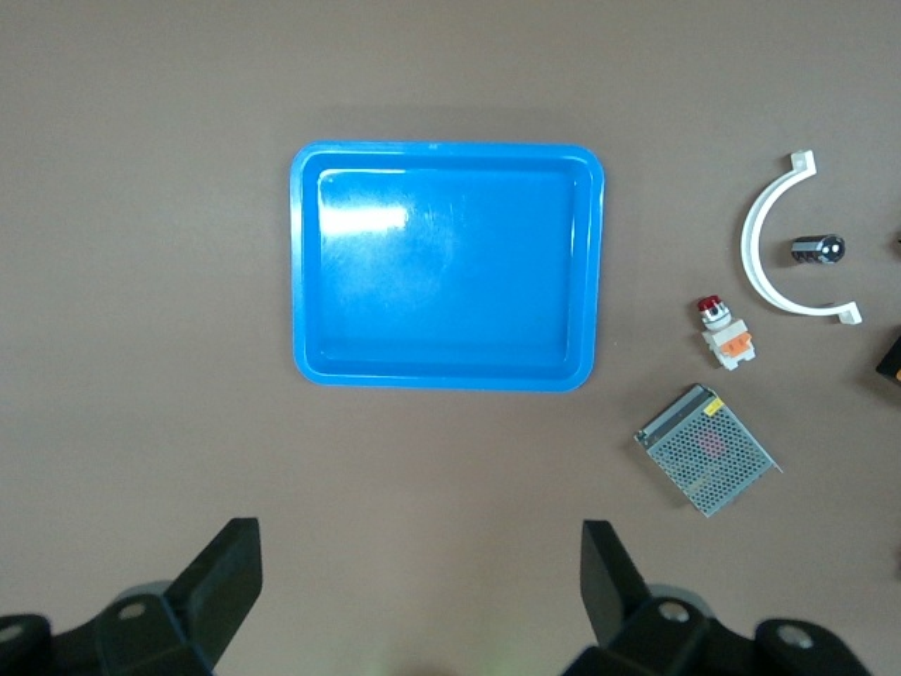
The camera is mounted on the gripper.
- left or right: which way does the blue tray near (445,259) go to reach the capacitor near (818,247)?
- right
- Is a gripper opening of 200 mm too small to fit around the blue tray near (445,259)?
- yes
